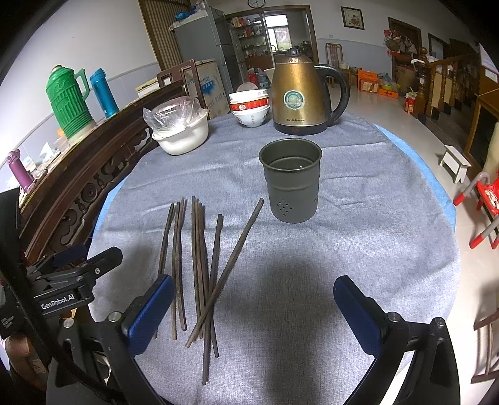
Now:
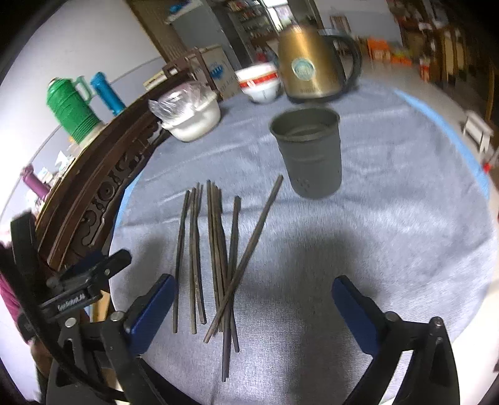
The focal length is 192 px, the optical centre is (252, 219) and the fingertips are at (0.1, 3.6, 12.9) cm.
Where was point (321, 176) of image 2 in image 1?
[299, 203]
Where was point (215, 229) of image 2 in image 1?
[198, 243]
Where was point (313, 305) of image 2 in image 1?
[288, 315]
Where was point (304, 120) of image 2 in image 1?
[290, 151]
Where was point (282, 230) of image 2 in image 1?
[261, 249]
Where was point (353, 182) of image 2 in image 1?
[327, 209]
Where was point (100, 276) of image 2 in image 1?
[91, 275]
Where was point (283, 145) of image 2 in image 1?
[268, 173]
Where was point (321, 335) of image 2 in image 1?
[295, 343]
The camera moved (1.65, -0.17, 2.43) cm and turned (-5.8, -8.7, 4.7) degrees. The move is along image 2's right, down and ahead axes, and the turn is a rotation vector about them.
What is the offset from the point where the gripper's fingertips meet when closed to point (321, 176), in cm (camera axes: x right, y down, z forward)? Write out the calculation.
Match in image 1: (299, 203)
Lens distortion: small
Corrected for the turn = (299, 203) rotated by (5.8, 8.7, -4.7) degrees = (330, 177)
Disparity in x = 330 − 321 = 9 px, too small to triangulate
Estimated depth ≈ 21.3 cm
Right of the camera ≈ 8.1 cm
Down from the camera ≈ -5.2 cm
From the fingertips = (right, down, depth) − fingertips = (8.1, -5.2, 21.3) − (0.1, 3.6, 12.9) = (8.0, -8.8, 8.4) cm
If I closed now, would that point be between the fingertips? no
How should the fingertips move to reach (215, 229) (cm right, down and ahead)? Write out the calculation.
Match in image 1: (198, 243)
Lens distortion: too large to triangulate
Estimated depth ≈ 27.5 cm
Right of the camera = (x − centre x) × depth / focal length = (215 − 252) × 27.5 / 192 = -5.3 cm
Down from the camera = (y − centre y) × depth / focal length = (229 − 219) × 27.5 / 192 = 1.4 cm
From the fingertips = (right, down, depth) − fingertips = (-5.3, 1.4, 27.5) − (0.1, 3.6, 12.9) = (-5.4, -2.2, 14.6) cm
If I closed now, would that point be between the fingertips? no
